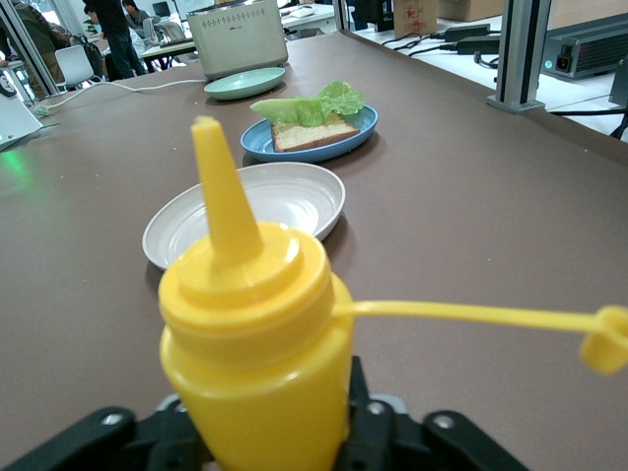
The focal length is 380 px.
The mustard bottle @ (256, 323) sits 7.4 cm from the camera.
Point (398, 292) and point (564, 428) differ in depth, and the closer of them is point (564, 428).
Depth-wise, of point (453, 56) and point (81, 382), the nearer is point (81, 382).
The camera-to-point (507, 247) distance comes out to 29.7 cm.
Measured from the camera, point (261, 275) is 7.7 cm away.
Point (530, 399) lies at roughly 19.7 cm from the camera.
